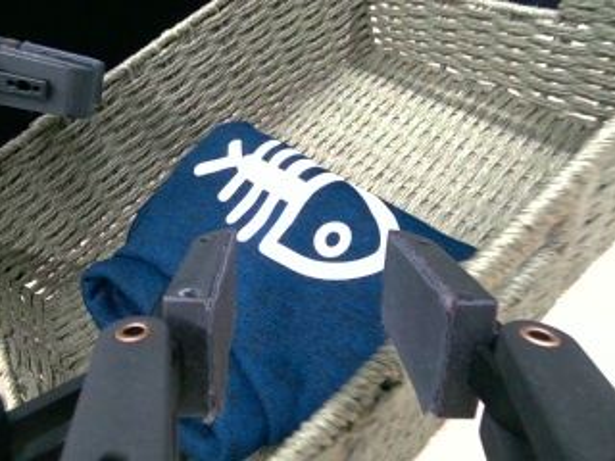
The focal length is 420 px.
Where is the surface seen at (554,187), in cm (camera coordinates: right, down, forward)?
(7.8, -1.4, 14.0)

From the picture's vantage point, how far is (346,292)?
213 mm

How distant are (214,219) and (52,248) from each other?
0.138 meters

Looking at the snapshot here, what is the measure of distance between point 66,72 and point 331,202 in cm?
14.8

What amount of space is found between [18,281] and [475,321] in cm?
32.4

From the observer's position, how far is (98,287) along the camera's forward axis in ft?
0.827

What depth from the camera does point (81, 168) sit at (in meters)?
0.281

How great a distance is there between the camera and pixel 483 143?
30.9cm

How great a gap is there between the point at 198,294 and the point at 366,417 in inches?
3.06

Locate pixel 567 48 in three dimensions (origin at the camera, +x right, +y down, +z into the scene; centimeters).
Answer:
(16.2, -11.4, 27.6)

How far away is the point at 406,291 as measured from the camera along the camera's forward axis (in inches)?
3.51

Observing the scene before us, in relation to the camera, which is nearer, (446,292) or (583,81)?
(446,292)

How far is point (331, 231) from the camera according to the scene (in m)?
0.232

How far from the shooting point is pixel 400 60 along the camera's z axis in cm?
38.9

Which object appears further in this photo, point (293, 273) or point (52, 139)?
point (52, 139)

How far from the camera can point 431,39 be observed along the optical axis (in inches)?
13.86

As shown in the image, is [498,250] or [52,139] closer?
[498,250]

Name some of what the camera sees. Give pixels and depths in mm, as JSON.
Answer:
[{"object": "shirt", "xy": [295, 239], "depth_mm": 234}]
